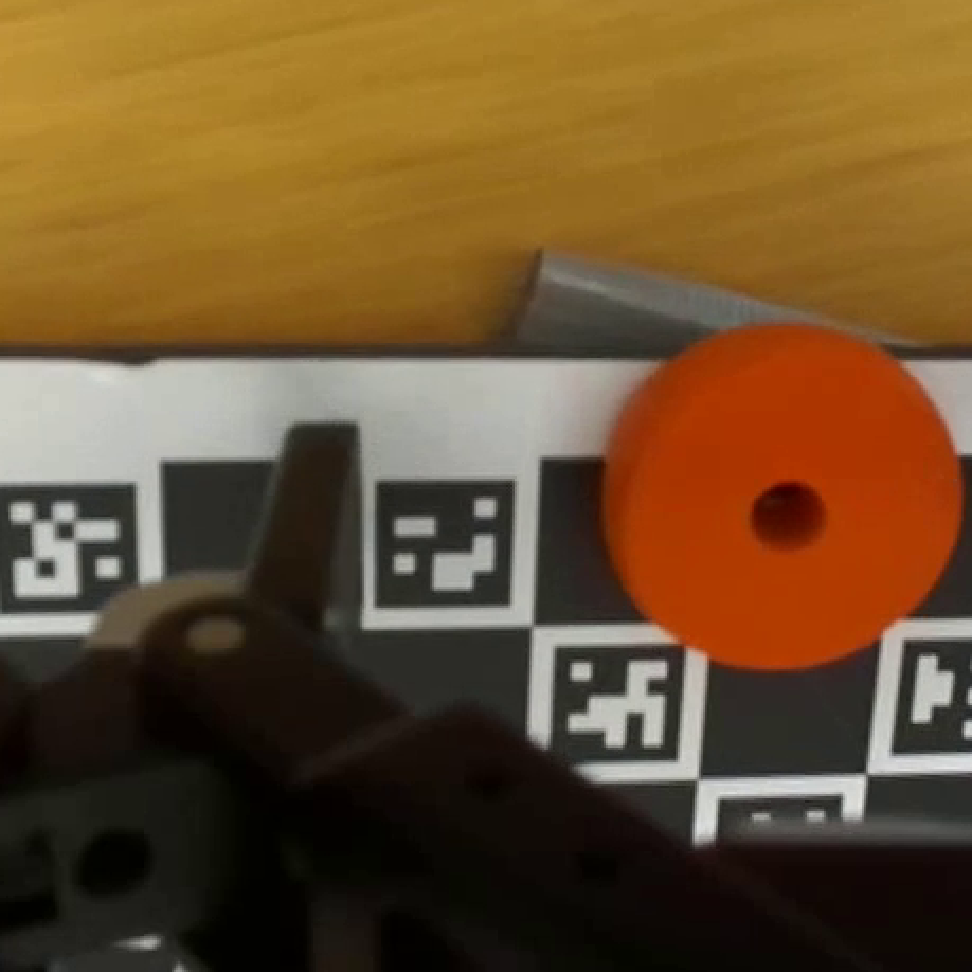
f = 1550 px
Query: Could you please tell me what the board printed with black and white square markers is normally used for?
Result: It is normally used for calibrating cameras or tracking position.
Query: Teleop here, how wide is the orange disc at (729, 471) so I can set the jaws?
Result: ~3.8 centimeters
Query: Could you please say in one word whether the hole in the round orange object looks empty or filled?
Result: Empty
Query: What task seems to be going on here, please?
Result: A gripper seems to be reaching near a round orange object on a patterned board, perhaps to pick it up.
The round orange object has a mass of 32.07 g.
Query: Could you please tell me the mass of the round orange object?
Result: The round orange object has a mass of 32.07 g.
